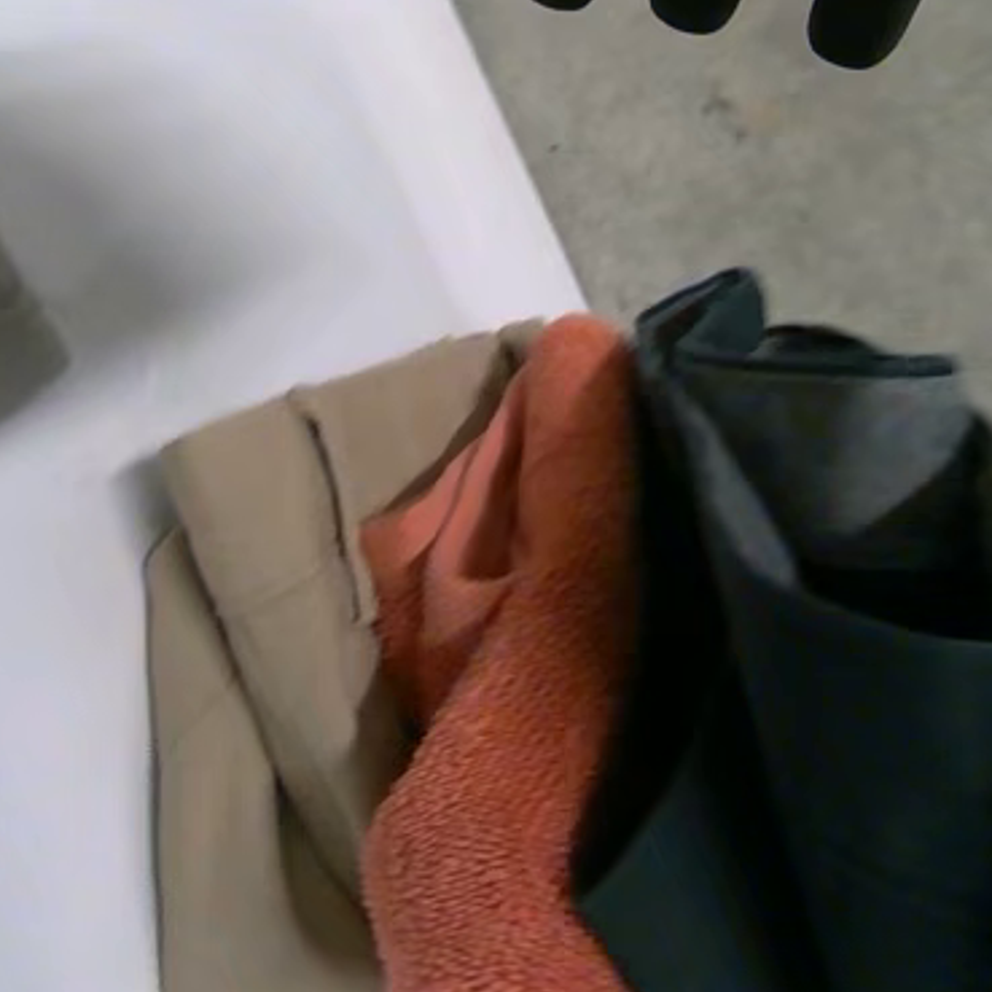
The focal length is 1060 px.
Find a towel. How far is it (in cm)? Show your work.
Position in the image: (504, 568)
Endpoints: (383, 657), (627, 657)
Apparent size = 627 - 383 = 244 px
Real size: about 5.1 cm
Distance from the camera = focal length * real size / apparent size = 1060 * 5.1 / 244 = 22.2 cm
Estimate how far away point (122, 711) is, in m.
0.218
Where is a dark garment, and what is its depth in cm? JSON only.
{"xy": [958, 780], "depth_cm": 13.1}
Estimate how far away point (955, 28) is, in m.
0.490
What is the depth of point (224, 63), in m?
0.335
